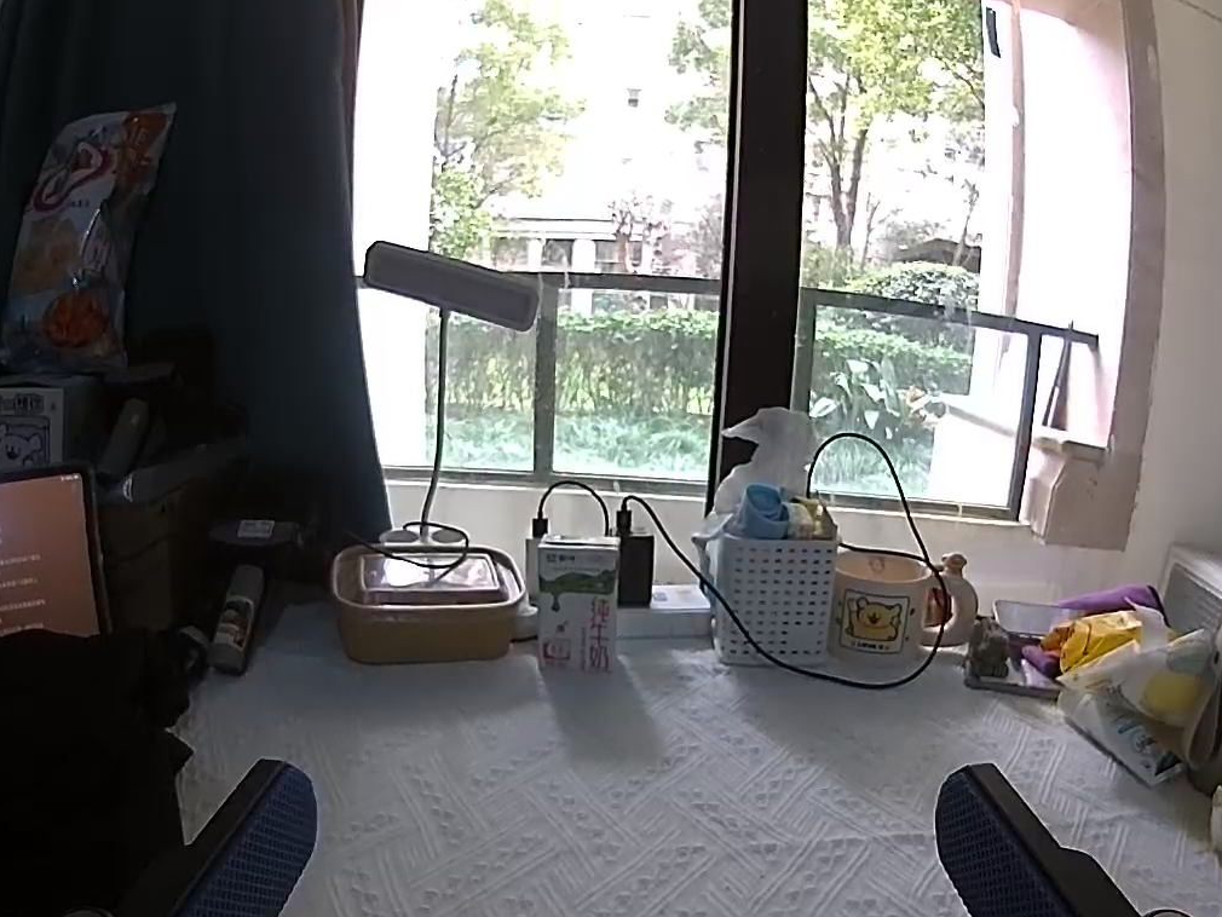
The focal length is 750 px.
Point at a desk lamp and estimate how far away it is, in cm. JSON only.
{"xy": [454, 284], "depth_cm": 56.6}
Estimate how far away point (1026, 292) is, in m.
1.974
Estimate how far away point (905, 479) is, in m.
2.217
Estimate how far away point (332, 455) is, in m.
0.649
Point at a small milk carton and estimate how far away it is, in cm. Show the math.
Position in the image: (580, 618)
Edge pixels: (574, 669), (576, 541)
Size in the image = √((576 - 574)² + (669 - 541)²) = 128 px
Physical size ≈ 10.7 cm
Depth = focal length × physical size / size in the image = 750 × 10.7 / 128 = 62.7 cm
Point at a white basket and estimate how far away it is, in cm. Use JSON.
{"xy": [773, 600], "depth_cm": 61.1}
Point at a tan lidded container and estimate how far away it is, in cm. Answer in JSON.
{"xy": [425, 618], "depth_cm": 57.9}
